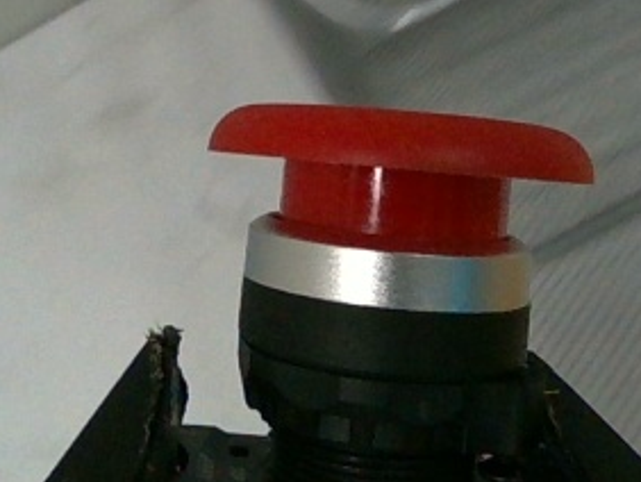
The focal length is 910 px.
Q1. Who's farther from the camera here, the spot at pixel (301, 212) or the spot at pixel (39, 17)?
A1. spot at pixel (39, 17)

Q2. For this image, determine the depth of the button at (383, 348). Use millimeters. Number only.
A2. 80

Q3. In terms of distance from the camera, by what margin does the spot at pixel (201, 73) exceed the spot at pixel (594, 430)? Use millimeters. Number only.
A3. 412

Q4. Judging from the image, how far is the button at (383, 348) from the spot at pixel (39, 17)? Use millimeters. Number only.
A4. 539

Q5. What depth would a depth sensor at the camera report for the spot at pixel (137, 271)? Use millimeters. Number only.
A5. 444

Q6. Depth reading at the spot at pixel (314, 153)? Use millimeters. Number only.
A6. 80

